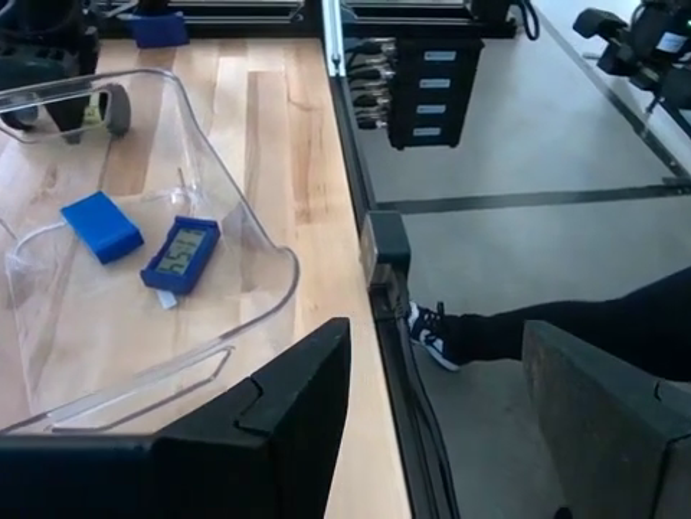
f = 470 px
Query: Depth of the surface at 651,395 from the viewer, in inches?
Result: Around 2.5 in.
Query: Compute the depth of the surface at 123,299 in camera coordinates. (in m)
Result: It's about 0.356 m away.
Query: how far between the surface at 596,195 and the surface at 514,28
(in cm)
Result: Roughly 143.3 cm.
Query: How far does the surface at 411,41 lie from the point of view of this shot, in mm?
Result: Around 661 mm.
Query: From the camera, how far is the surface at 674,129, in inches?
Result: It's roughly 83.8 in from the lens.
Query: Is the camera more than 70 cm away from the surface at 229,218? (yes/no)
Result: no
